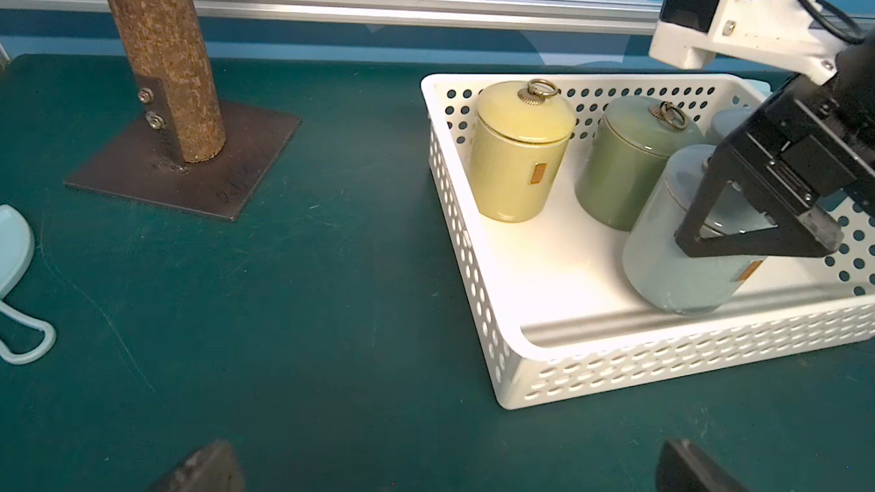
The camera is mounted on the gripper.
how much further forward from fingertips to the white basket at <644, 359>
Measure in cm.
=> 12.4
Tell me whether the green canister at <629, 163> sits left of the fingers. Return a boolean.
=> False
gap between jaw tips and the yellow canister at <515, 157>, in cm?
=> 25.1
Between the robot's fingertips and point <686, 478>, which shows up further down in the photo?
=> Point <686, 478>
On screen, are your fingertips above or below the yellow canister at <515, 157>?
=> Below
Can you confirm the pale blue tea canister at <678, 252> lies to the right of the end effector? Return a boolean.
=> True
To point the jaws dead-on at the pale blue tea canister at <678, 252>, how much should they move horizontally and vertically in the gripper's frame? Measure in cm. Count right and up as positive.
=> 14.5, -6.3
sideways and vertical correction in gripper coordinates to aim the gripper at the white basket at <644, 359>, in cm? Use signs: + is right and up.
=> 11.3, -10.2
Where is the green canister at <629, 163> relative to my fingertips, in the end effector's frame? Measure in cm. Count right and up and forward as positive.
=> 14.2, -4.2, 25.5
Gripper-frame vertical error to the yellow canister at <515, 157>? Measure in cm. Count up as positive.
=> -3.4
